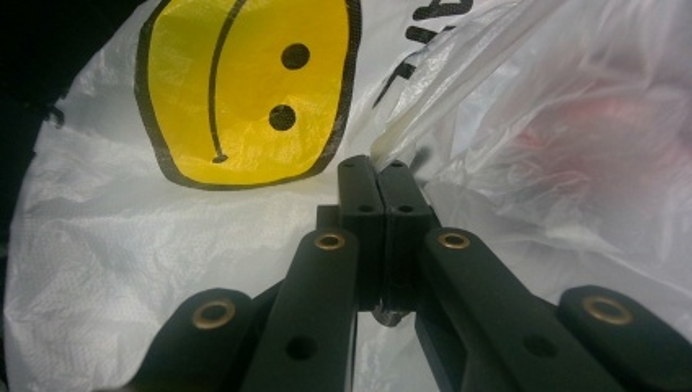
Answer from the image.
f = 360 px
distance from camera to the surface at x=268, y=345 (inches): 2.1
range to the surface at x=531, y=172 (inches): 6.7
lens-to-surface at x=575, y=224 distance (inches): 6.5
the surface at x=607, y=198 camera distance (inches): 6.5
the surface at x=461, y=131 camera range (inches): 6.7
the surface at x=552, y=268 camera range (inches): 6.2
